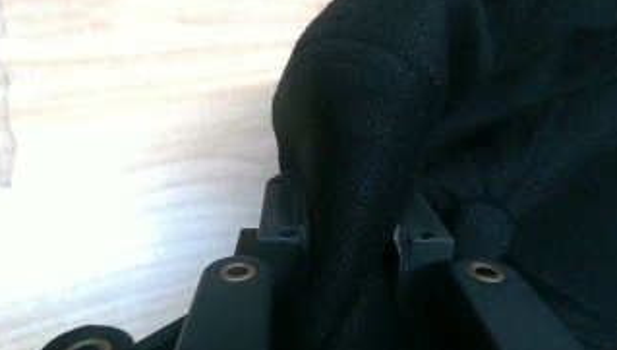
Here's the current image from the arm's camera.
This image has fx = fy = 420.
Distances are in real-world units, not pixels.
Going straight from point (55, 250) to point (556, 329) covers 0.192 meters.
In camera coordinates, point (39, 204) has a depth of 0.189 meters.
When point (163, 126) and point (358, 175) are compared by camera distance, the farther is point (163, 126).
